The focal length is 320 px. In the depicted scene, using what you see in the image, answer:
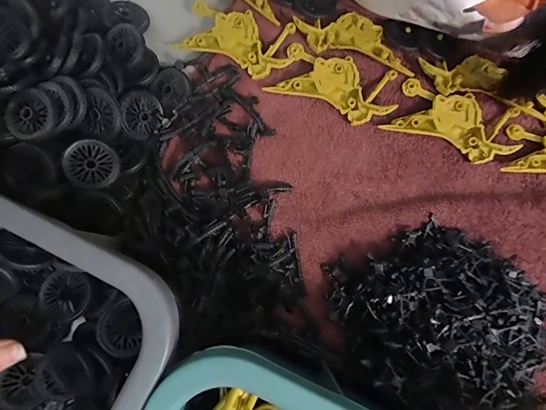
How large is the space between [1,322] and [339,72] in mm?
320

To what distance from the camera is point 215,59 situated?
11.21 inches

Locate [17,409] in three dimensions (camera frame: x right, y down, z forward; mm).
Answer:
(-175, 140, 222)

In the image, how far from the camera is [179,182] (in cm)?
26.6

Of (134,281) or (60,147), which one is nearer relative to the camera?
(134,281)

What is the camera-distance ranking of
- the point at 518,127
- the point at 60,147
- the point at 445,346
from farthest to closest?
the point at 518,127, the point at 60,147, the point at 445,346

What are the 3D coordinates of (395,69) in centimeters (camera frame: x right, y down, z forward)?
(10.2, -11.3, 27.0)

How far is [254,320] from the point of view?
0.234 meters

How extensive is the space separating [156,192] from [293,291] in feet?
0.431

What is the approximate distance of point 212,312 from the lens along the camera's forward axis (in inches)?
9.21

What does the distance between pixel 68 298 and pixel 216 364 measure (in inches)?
5.41

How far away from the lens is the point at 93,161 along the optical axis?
0.242 m

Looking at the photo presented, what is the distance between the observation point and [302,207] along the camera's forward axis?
0.265 meters

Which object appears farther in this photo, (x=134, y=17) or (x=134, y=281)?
(x=134, y=17)

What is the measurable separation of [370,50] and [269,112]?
100 millimetres

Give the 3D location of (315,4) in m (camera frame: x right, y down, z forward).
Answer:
(0.037, -0.174, 0.282)

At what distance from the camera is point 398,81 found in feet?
0.898

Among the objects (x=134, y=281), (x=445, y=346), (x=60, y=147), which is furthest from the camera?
(x=60, y=147)

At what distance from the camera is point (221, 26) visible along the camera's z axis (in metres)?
0.278

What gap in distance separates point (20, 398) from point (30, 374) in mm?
16

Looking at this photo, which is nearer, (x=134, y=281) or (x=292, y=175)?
(x=134, y=281)

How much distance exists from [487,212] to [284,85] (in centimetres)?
19.2

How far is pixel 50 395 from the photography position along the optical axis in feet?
0.740
